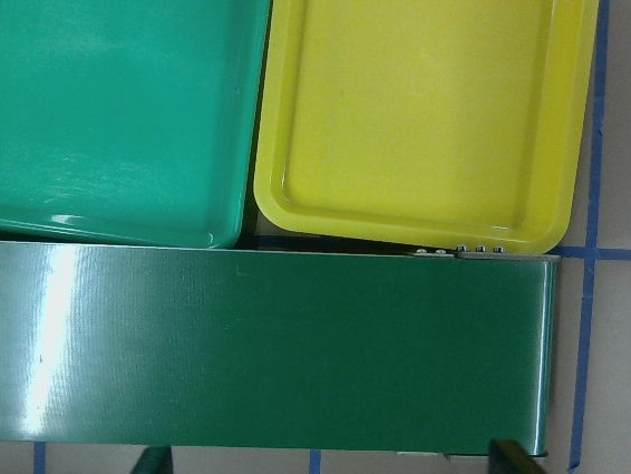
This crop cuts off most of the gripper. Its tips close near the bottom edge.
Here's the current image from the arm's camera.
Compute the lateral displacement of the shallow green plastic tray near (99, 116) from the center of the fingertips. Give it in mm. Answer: Left: 174 mm
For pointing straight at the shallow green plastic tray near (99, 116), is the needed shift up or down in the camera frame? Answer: Up
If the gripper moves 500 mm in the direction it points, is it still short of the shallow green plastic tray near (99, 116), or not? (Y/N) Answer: N
